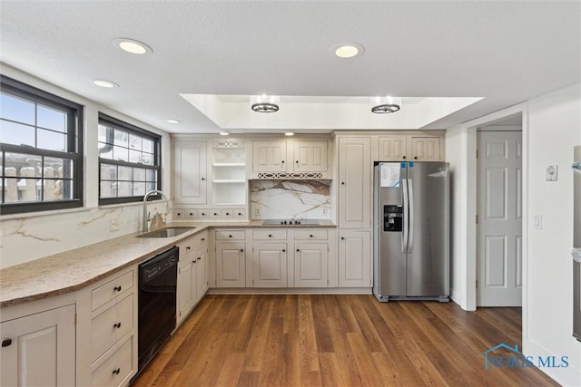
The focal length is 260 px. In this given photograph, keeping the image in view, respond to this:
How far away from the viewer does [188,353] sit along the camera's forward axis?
2.22 m

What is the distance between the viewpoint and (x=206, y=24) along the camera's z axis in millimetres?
1189

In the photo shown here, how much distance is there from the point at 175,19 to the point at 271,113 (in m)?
2.33

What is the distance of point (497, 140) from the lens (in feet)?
10.0

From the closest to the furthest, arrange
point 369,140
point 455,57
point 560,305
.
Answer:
point 455,57, point 560,305, point 369,140

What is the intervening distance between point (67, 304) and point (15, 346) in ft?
0.74

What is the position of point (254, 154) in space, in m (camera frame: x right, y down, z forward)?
(-0.51, -0.55, 3.73)

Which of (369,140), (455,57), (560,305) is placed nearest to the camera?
(455,57)

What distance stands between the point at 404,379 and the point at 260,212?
2.72m

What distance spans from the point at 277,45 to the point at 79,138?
1.95 m

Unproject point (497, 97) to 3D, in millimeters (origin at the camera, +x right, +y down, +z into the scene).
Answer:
(1701, -792, 2168)

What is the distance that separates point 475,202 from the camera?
3016mm

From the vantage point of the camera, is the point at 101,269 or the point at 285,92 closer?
the point at 101,269

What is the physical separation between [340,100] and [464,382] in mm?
2984

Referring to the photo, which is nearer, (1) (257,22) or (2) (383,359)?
(1) (257,22)

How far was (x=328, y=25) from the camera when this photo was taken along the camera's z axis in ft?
3.90

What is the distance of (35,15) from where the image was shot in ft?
3.71

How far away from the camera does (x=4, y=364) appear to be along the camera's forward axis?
3.81ft

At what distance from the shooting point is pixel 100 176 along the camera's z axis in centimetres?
250

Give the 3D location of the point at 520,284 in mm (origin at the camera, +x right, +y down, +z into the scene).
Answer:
(2704, 1067, 3094)

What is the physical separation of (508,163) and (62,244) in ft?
14.6

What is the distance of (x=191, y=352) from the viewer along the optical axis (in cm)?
224

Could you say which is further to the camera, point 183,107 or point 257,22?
point 183,107
